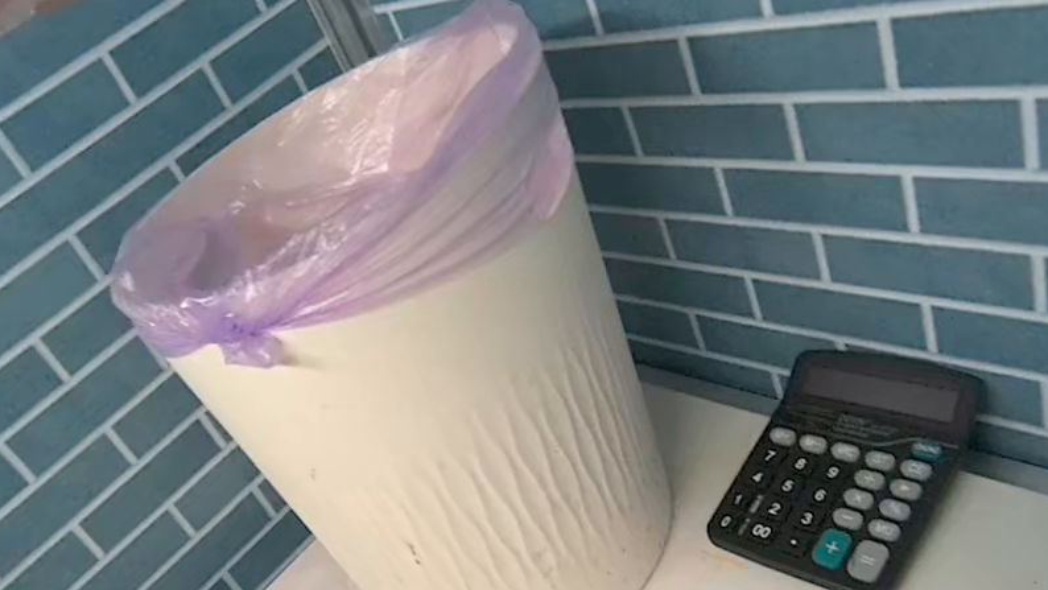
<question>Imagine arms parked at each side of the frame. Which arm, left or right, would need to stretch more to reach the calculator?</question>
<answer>left</answer>
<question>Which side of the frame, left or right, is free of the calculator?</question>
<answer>left</answer>
